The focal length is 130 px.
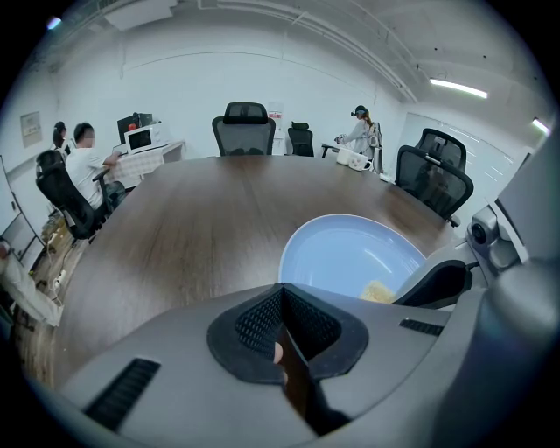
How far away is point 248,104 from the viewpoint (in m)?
0.868

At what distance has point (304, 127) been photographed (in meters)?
2.413

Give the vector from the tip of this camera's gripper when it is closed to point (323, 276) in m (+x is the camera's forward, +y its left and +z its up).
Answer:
(0.052, -0.046, -0.018)

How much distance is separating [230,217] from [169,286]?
0.491ft

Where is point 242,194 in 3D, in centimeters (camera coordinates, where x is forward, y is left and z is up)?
(30.8, 9.4, 6.5)

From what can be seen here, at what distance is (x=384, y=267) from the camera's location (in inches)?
7.06

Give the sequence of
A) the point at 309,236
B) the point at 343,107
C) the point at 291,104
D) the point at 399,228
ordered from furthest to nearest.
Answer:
the point at 343,107, the point at 291,104, the point at 399,228, the point at 309,236

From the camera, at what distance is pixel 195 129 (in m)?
1.814

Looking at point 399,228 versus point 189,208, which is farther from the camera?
point 399,228

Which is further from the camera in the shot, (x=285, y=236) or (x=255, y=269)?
(x=285, y=236)

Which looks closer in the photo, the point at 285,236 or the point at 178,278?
the point at 178,278

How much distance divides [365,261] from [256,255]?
0.554ft

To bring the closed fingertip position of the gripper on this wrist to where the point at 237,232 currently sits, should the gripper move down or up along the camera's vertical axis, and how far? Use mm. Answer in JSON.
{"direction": "up", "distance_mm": 36}

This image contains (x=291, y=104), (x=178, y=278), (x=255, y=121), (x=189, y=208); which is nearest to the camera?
(x=178, y=278)

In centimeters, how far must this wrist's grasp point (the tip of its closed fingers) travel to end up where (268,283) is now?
5.1

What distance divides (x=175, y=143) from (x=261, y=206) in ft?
7.137

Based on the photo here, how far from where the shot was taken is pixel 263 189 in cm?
34.2

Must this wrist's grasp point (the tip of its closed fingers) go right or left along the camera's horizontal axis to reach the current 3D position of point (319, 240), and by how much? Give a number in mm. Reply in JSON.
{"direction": "right", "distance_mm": 51}

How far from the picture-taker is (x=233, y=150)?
3.344ft

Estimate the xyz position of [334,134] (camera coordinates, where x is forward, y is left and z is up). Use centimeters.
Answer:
(271.8, -126.4, 209.3)

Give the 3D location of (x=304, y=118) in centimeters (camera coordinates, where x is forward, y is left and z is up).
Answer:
(235.5, -48.4, 216.9)

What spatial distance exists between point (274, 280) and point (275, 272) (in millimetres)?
11

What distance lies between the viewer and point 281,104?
202.7cm

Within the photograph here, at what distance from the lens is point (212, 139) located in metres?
2.025

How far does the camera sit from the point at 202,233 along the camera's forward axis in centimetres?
19.8

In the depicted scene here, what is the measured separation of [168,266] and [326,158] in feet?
3.200

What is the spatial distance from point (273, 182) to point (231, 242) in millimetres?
250
